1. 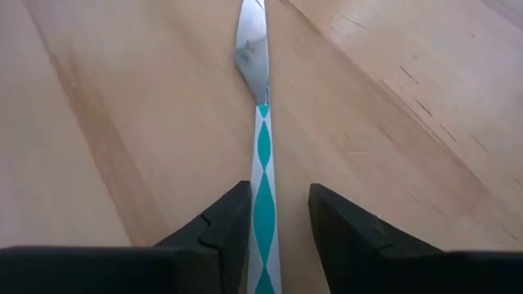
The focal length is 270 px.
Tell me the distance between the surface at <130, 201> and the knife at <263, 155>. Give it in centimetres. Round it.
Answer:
5
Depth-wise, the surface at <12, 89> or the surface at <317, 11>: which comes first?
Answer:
surface at <12, 89>
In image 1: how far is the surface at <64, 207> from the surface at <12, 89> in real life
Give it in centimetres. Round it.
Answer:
5
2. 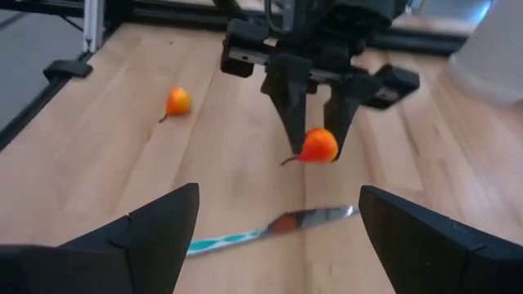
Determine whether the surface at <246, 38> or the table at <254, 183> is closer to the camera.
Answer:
surface at <246, 38>
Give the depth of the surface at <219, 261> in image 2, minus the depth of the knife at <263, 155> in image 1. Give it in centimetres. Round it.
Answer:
14
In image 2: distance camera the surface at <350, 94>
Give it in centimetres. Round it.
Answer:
23
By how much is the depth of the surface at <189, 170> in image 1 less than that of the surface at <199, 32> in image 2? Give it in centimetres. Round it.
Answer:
40
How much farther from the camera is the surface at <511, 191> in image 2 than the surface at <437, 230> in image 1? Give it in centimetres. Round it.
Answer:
22
